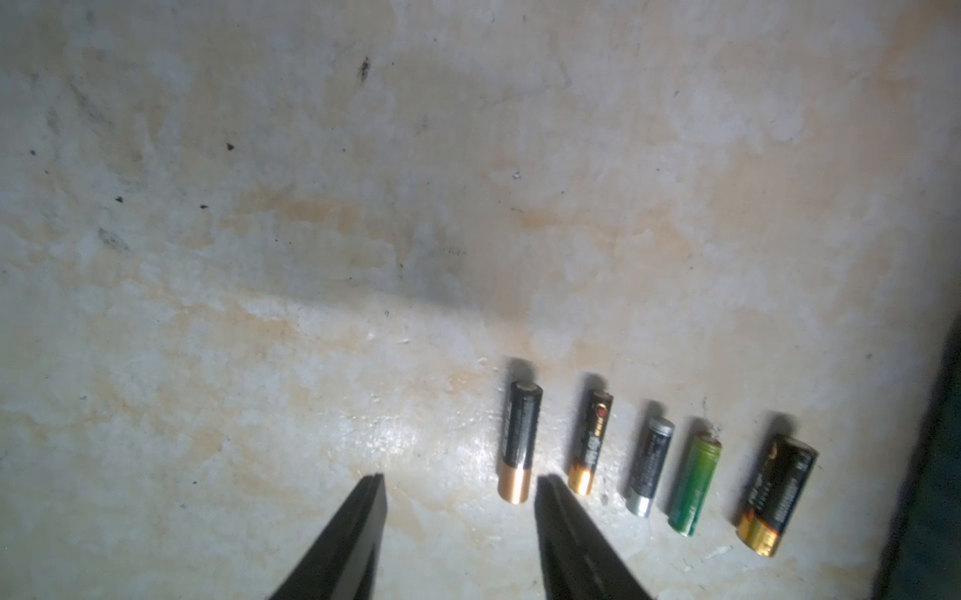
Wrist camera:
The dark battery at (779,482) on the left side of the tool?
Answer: Nope.
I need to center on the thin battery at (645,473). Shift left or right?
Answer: Right.
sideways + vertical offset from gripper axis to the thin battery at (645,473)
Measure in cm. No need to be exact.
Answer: Right 8 centimeters; down 4 centimeters.
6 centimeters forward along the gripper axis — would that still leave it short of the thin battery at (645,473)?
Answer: Nope.
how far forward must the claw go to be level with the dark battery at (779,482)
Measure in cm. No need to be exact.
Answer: 3 centimeters.
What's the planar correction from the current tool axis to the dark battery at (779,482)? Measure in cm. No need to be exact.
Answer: Right 13 centimeters; down 4 centimeters.
